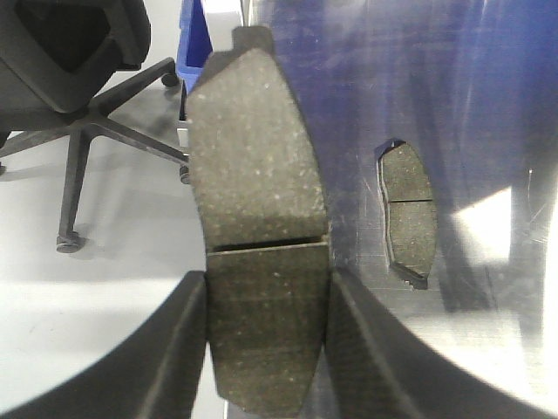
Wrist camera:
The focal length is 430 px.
- In this photo, does the office chair at column 70, row 78 lie less than 1.3 m from the point the shot was taken from? Return a boolean.
- True
- Estimate the camera's range to the steel tabletop at column 487, row 348.
- About 0.274 m
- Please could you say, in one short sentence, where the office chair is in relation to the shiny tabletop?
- The office chair is to the left of the shiny tabletop.
- Is pixel column 219, row 94 out past 0.078 m from the camera? Return a boolean.
- True
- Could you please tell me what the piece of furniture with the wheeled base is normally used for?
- Sitting on
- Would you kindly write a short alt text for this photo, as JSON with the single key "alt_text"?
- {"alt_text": "A view over a shiny tabletop with dark, elongated rough-textured shapes, and a black office chair on the pale floor to the left."}
